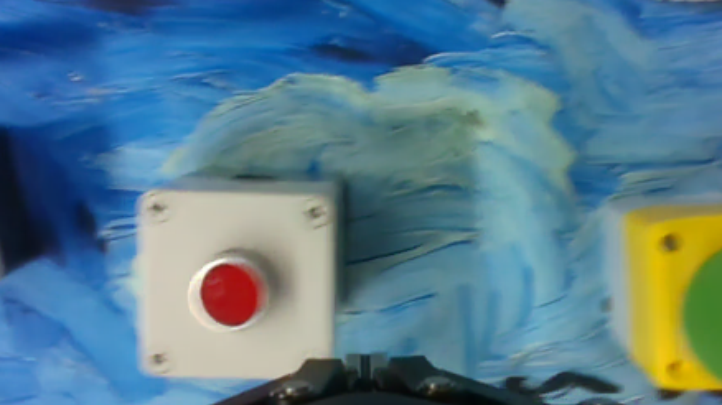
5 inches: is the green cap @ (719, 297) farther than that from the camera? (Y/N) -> Y.
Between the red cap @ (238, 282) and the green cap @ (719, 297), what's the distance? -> 7.1 inches.
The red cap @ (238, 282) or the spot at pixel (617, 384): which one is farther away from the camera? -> The spot at pixel (617, 384).
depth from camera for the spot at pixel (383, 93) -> 14.0 inches.
